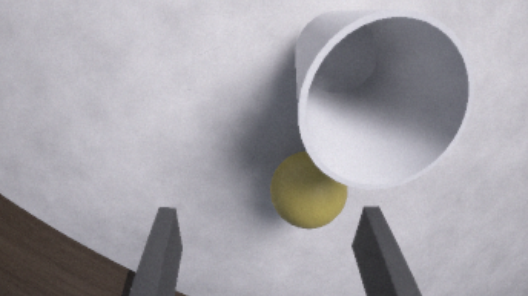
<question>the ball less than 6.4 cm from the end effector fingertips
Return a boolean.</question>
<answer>false</answer>
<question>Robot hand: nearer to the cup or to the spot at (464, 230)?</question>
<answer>cup</answer>
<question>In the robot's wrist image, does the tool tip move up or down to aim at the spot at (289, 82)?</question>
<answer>up</answer>
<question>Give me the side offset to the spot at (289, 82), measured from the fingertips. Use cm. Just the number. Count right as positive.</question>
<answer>2</answer>
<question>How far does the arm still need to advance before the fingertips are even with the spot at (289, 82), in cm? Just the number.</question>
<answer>13</answer>
